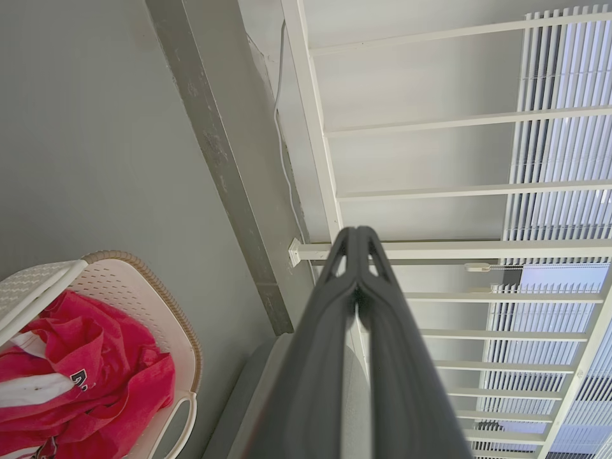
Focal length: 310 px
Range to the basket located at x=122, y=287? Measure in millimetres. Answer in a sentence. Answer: The camera sees the basket located at x=122, y=287 at a depth of 453 mm.
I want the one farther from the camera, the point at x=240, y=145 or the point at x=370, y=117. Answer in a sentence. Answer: In terms of distance to the camera, between the point at x=240, y=145 and the point at x=370, y=117 the larger belongs to the point at x=370, y=117.
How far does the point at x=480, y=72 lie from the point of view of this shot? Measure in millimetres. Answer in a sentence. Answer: The point at x=480, y=72 is at a depth of 813 mm.
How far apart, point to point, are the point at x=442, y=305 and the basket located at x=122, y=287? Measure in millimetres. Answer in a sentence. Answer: Going straight from the point at x=442, y=305 to the basket located at x=122, y=287 covers 1065 mm.
